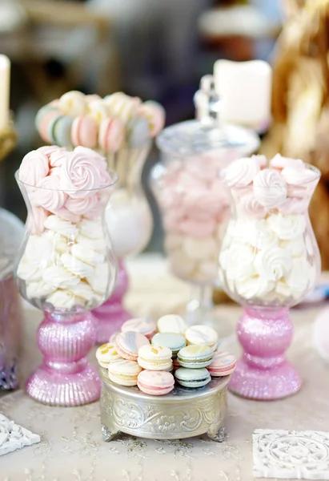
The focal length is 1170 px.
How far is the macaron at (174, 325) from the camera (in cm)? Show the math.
Endpoints: (157, 323), (187, 325)
Physical span ~ 3.4 cm
Apparent span = sqrt((187 - 157)**2 + (325 - 323)**2) = 30 px
Distance from the camera = focal length * physical span / apparent span = 1170 * 3.4 / 30 = 132.6 cm
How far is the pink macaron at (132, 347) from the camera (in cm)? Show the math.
Endpoints: (115, 344), (149, 344)
Physical span ~ 3.8 cm
Apparent span = 149 - 115 = 34 px
Distance from the camera = focal length * physical span / apparent span = 1170 * 3.8 / 34 = 130.8 cm
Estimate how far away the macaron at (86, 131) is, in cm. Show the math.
Endpoints: (87, 115), (87, 147)
Physical span ~ 3.9 cm
Apparent span = 147 - 115 = 32 px
Distance from the camera = focal length * physical span / apparent span = 1170 * 3.9 / 32 = 142.6 cm
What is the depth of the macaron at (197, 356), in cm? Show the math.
Endpoints: (177, 356), (213, 356)
Physical span ~ 3.9 cm
Apparent span = 213 - 177 = 36 px
Distance from the camera = focal length * physical span / apparent span = 1170 * 3.9 / 36 = 126.8 cm
